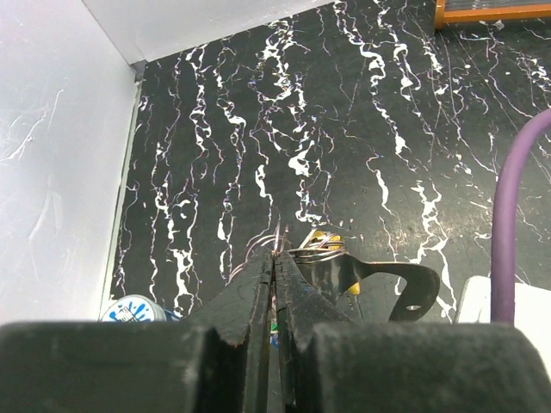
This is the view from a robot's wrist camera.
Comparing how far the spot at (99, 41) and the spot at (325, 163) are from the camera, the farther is the spot at (99, 41).
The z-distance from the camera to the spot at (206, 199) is 19.3 inches.
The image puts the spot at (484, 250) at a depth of 14.0 inches.
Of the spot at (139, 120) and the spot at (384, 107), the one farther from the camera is the spot at (139, 120).
